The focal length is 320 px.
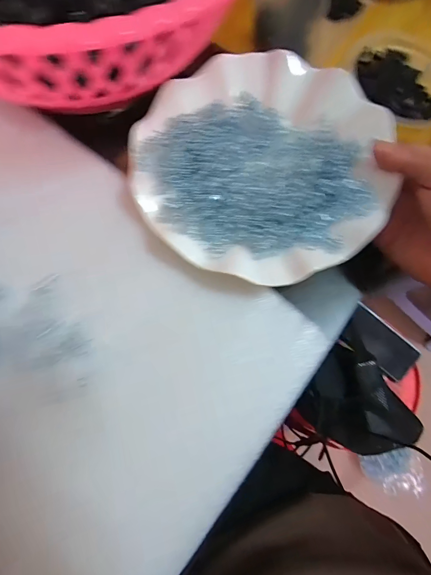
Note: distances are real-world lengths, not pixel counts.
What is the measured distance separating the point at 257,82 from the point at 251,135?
0.05 metres

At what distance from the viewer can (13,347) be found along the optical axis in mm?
201

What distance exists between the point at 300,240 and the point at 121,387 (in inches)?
6.02

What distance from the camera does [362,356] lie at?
0.57 metres

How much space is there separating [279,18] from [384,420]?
0.74 metres

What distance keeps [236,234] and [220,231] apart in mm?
11

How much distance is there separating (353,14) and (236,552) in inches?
37.80

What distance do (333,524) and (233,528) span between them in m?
0.08

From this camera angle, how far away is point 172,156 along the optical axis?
232 mm

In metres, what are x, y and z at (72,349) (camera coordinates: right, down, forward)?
(-0.092, 0.040, 0.205)

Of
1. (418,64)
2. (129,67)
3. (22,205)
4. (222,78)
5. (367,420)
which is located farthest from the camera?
(418,64)

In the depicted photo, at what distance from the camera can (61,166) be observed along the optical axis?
24.2 cm

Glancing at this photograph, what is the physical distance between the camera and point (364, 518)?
290 mm

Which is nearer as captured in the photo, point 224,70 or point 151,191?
point 151,191

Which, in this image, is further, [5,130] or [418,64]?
[418,64]

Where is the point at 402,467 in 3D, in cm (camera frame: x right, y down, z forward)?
(46.5, 44.8, 79.4)

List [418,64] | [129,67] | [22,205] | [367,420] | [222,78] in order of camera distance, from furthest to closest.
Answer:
[418,64], [367,420], [222,78], [22,205], [129,67]

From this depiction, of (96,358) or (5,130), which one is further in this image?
(5,130)

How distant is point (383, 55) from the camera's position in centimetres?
64.3

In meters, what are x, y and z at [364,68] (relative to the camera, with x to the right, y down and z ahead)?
(0.291, -0.428, 0.623)

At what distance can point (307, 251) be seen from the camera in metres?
0.21

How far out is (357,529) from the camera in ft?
0.86

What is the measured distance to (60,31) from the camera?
6.33 inches
